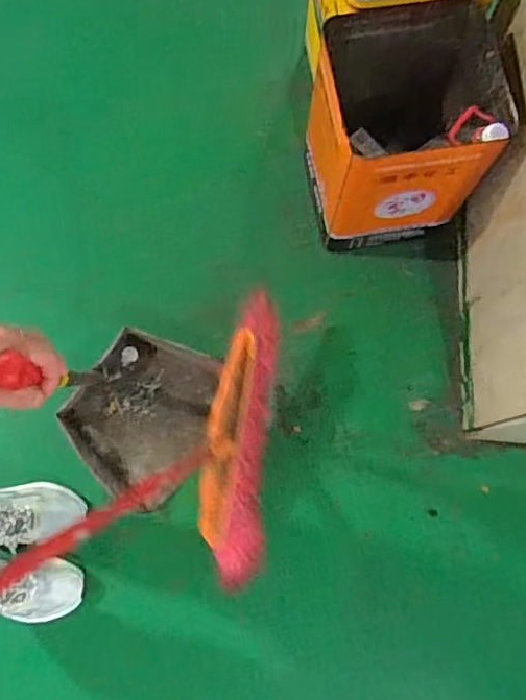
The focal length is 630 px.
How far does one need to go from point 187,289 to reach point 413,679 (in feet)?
2.517

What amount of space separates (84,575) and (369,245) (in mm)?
749

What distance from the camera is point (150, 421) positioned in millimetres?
1106

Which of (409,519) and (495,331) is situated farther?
(409,519)

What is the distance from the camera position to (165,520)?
1.090 m

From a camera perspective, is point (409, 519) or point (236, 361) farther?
point (409, 519)

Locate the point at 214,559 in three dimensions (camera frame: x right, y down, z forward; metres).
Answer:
(-0.080, 0.343, 1.038)

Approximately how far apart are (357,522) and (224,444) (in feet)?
0.941

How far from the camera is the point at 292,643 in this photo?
1.056m

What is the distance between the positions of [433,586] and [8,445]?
0.805m

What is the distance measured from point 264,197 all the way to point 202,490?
525mm

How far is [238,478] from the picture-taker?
1.000 m

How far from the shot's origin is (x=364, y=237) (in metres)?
1.095

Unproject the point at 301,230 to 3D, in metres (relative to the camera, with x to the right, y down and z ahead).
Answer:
(0.068, -0.217, 1.132)

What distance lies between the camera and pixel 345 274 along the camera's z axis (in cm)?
112.9

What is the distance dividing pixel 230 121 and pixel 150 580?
0.795m

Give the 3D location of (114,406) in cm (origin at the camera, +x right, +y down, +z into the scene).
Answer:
(-26.5, 10.0, 111.3)

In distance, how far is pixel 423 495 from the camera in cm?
105.6

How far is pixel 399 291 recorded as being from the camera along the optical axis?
43.67 inches

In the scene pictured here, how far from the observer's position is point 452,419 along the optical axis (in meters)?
1.040
